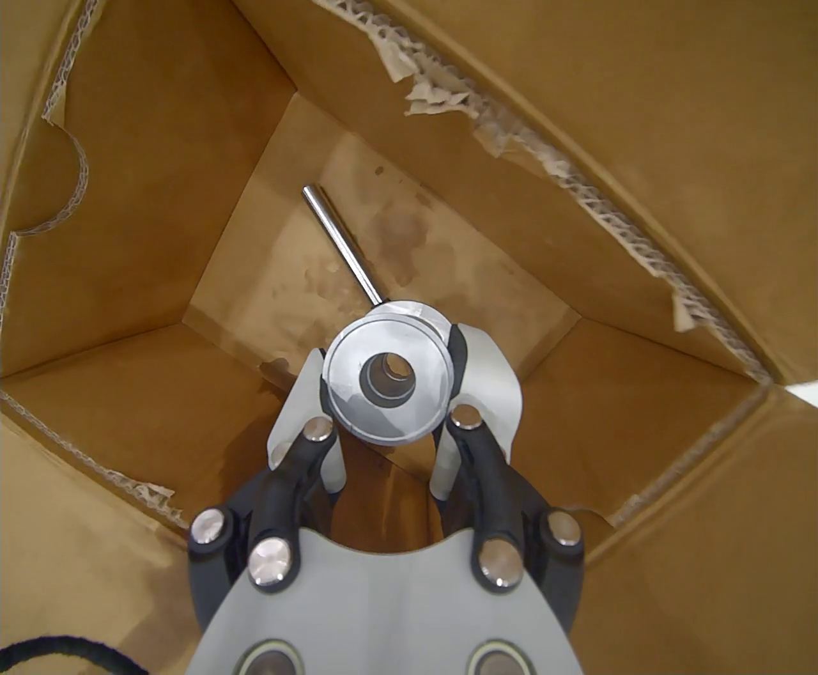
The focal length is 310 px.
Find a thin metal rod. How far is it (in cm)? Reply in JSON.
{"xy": [314, 195], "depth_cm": 23.2}
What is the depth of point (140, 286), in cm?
21.0
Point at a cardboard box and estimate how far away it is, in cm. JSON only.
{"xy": [583, 202], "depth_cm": 10.3}
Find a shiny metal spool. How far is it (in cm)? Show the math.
Location: (385, 406)
Endpoints: (366, 316), (412, 441)
Apparent size = sqrt((412 - 366)**2 + (441 - 316)**2) = 133 px
Physical size ~ 4.7 cm
Depth = focal length * physical size / apparent size = 310 * 4.7 / 133 = 11.0 cm
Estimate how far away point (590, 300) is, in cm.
20.2
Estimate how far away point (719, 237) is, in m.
0.085
